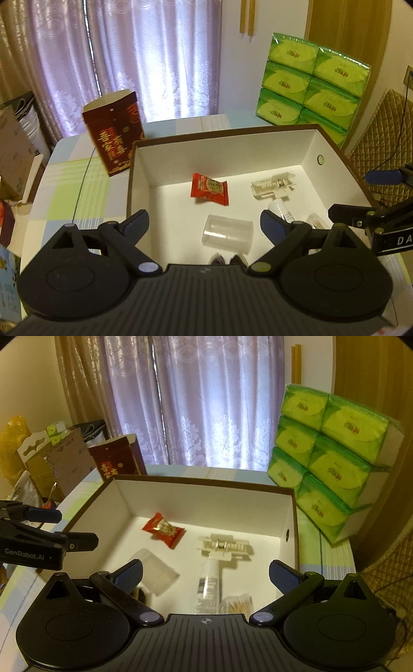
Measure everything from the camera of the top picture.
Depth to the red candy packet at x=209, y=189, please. The camera sees the red candy packet at x=209, y=189 at a depth of 0.32 meters.
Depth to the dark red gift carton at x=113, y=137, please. The camera sees the dark red gift carton at x=113, y=137 at a depth of 0.32 meters.
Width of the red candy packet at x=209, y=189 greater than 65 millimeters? no
